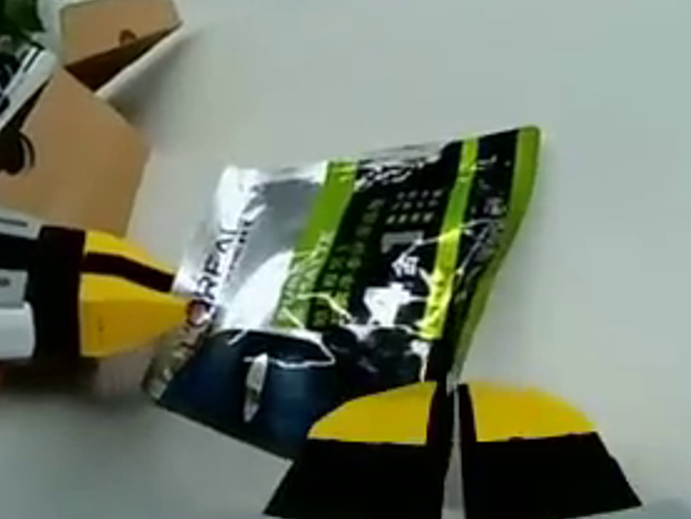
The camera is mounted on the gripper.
The pouch @ column 347, row 288 or the box @ column 86, row 150: which one is farther away from the camera?
The box
How far is the spot at pixel column 175, row 135 from where the picture was taken (centimeters)?
34.0cm
What distance is the spot at pixel column 545, row 278 from the camera at (centimeters)?
14.5cm
Relative to the camera, is the spot at pixel column 283, row 195 nearer than the spot at pixel column 540, row 430? Write 1 for yes and 0 for no.
0
The spot at pixel column 138, row 358 nearer to the lens than the spot at pixel column 575, row 273? Write 1 for yes and 0 for no.
0
What depth would a depth sensor at the camera report for the spot at pixel column 106, row 485 (centimeters)?
22.7cm
Work out how far the pouch @ column 347, row 288 is from the box @ column 86, row 150. I need it in centimeters.
21.8cm
